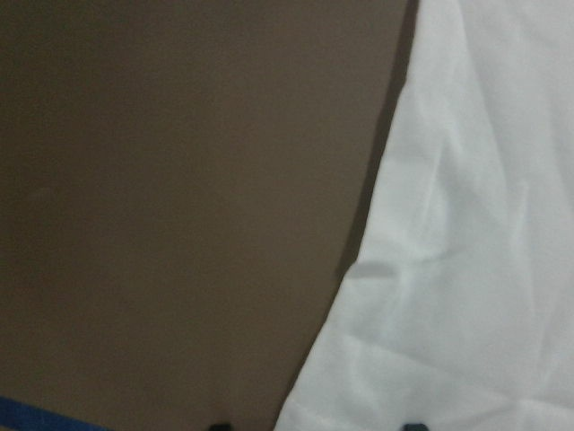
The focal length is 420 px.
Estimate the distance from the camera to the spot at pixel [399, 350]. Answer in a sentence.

It's 14.2cm away.

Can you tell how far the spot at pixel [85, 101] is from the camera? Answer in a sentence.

The camera is 14.0cm from the spot at pixel [85, 101].

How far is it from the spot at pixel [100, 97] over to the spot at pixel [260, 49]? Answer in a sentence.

That's roughly 5.6cm.

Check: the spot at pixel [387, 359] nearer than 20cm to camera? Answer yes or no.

yes

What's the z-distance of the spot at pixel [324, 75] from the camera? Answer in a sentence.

Its depth is about 14.0cm.

